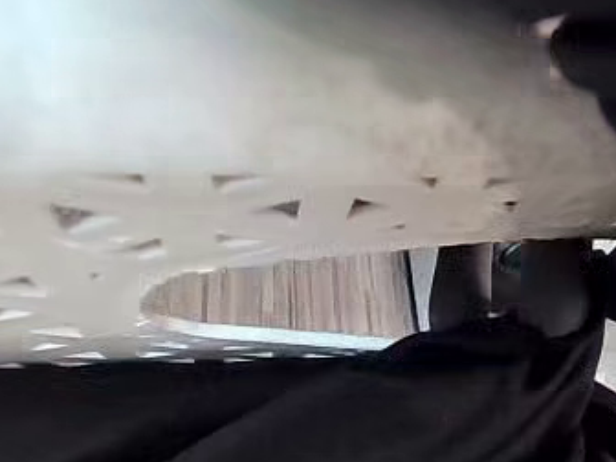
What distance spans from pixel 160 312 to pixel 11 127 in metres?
0.045

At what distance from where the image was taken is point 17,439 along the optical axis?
0.100 metres

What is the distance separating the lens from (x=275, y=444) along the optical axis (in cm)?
8.0

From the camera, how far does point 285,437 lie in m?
0.081

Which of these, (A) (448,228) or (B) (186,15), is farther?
(A) (448,228)

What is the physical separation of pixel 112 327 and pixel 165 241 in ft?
0.097

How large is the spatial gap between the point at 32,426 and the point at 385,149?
7.8cm

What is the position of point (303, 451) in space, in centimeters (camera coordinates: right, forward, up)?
(0.0, 7.9, -3.1)

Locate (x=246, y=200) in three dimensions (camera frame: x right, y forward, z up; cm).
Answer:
(-0.7, 6.6, 0.3)

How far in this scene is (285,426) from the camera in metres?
0.082

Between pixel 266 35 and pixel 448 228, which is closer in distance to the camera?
pixel 266 35

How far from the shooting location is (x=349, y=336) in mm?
104

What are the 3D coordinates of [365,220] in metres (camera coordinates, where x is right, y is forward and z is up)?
(0.008, 0.072, 0.001)

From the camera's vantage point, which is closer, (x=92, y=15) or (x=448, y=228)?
(x=92, y=15)

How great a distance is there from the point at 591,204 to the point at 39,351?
0.093 metres

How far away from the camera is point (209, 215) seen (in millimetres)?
69

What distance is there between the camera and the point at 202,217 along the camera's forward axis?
0.069 meters

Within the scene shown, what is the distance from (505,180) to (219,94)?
1.33 inches

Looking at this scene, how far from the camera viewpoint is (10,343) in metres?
0.101

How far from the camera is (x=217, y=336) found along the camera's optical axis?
4.04 inches
